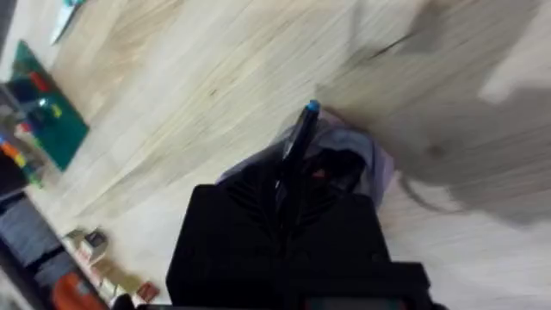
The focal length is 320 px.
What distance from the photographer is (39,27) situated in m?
0.40

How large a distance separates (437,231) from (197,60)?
26.5cm

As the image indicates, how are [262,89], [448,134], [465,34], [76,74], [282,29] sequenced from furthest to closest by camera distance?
[76,74]
[262,89]
[282,29]
[448,134]
[465,34]

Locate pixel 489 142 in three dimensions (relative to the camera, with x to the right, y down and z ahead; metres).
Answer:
(0.144, -0.005, 0.216)

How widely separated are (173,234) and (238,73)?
0.979 ft

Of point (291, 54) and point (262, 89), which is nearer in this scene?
point (291, 54)

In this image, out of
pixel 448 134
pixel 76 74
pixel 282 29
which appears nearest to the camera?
pixel 448 134

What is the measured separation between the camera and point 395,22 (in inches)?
8.27

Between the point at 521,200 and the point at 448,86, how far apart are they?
9.8cm

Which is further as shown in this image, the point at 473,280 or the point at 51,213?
the point at 51,213

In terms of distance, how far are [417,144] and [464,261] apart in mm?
114

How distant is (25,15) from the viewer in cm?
40.1

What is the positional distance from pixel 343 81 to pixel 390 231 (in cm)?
14.4

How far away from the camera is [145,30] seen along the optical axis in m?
0.32

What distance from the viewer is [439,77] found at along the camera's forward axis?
212 mm

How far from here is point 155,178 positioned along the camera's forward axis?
1.415ft

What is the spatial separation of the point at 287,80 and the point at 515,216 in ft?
0.66

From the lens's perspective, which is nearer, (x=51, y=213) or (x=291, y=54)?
(x=291, y=54)

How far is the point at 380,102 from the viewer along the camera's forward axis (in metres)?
0.24

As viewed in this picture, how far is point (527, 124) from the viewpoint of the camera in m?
0.20

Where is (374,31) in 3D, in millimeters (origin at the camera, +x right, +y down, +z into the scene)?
(66, -83, 219)

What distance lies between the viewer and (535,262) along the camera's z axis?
23.7 cm

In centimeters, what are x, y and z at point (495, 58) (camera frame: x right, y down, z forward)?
(13.3, -5.6, 19.3)
